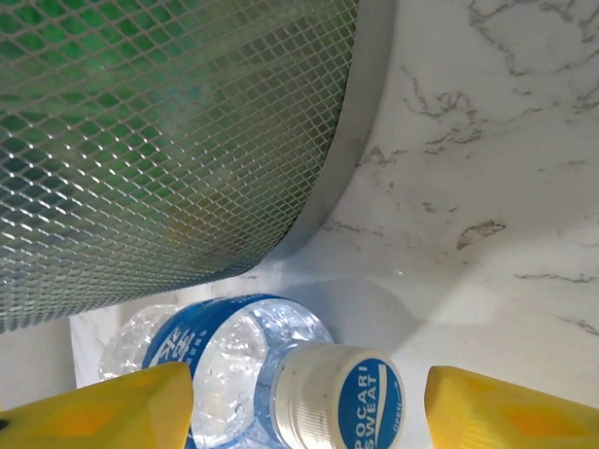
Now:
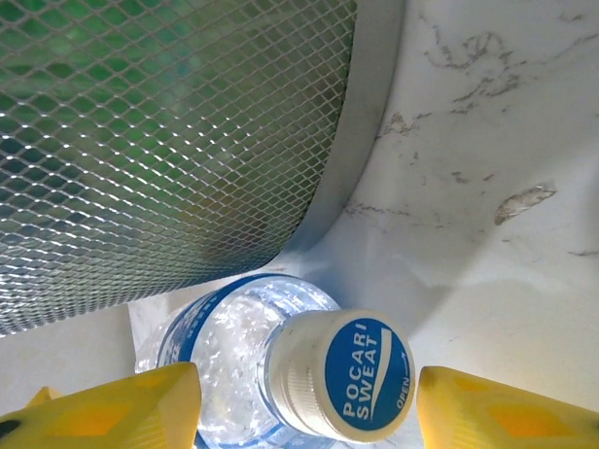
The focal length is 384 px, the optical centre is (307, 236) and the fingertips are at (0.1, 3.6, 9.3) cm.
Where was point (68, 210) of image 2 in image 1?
[60, 225]
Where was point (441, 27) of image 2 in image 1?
[419, 80]
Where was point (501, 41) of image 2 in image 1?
[468, 100]
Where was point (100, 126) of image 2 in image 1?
[102, 148]
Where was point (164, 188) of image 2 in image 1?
[153, 205]
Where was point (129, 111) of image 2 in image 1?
[130, 135]
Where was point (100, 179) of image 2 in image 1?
[95, 197]
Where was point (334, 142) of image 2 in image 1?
[322, 168]
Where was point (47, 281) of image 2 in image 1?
[23, 291]
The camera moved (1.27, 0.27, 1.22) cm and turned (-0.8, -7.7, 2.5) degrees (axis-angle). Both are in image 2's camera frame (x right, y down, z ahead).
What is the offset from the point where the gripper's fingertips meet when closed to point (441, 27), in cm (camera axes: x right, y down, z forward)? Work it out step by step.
In image 1: (419, 80)
Lens distortion: small
Without the rotation = (419, 80) rotated by (0.8, 7.7, -2.5) degrees = (471, 60)
Disparity in y = 60 - 27 = 33 px
Pixels from centre = 60 - 236 = -176 px
Depth = (focal length * move down - pixels from centre * move ahead) / disparity = (384 * 0.27 - (-176) * 1.22) / 33 = (103.68 - (-214.72)) / 33 = 318.4 / 33 = 9.6 cm
Right of the camera = (x - centre x) * depth / focal length = (441 - 307) * 9.6 / 384 = 3.3 cm
Down from the camera = (y - centre y) * depth / focal length = (27 - 236) * 9.6 / 384 = -5.2 cm
Offset = (right, down, depth) - fingertips = (3.3, -5.2, 9.6) - (0.1, 3.6, 9.3) = (3.2, -8.8, 0.3) cm
Between the fingers? no
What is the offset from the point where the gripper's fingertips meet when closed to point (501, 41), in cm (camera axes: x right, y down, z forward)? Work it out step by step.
In image 1: (468, 100)
Lens distortion: small
Without the rotation = (468, 100) rotated by (0.8, 7.7, -2.5) degrees = (527, 76)
Disparity in y = 76 - 41 = 35 px
Pixels from centre = 76 - 236 = -160 px
Depth = (focal length * move down - pixels from centre * move ahead) / disparity = (384 * 0.27 - (-160) * 1.22) / 35 = (103.68 - (-195.2)) / 35 = 298.88 / 35 = 8.5 cm
Right of the camera = (x - centre x) * depth / focal length = (501 - 307) * 8.5 / 384 = 4.3 cm
Down from the camera = (y - centre y) * depth / focal length = (41 - 236) * 8.5 / 384 = -4.3 cm
Offset = (right, down, depth) - fingertips = (4.3, -4.3, 8.5) - (0.1, 3.6, 9.3) = (4.2, -7.9, -0.8) cm
Between the fingers? no
